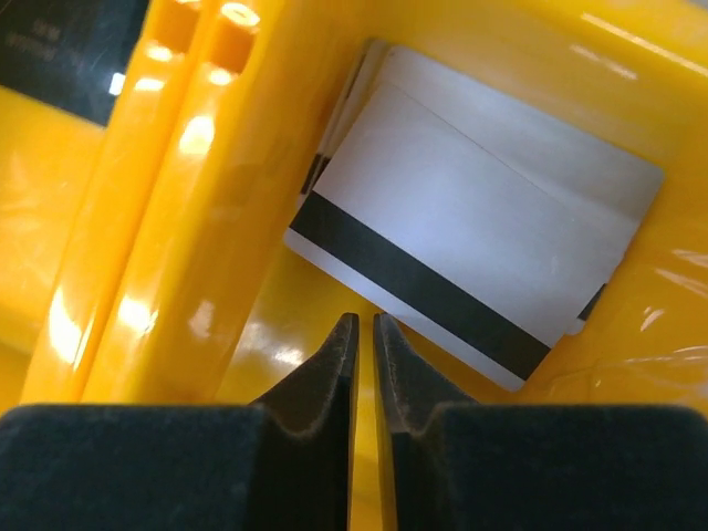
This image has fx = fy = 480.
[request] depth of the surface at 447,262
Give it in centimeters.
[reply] The camera is 13.9 centimeters from the surface at 447,262.
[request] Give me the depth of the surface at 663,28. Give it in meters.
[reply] 0.072 meters, roughly.
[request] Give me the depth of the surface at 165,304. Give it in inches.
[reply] Close to 3.3 inches.
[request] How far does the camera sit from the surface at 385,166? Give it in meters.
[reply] 0.136 meters, roughly.
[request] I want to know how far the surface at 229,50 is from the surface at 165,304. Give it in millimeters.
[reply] 43 millimeters or so.
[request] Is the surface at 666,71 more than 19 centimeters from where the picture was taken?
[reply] Nope
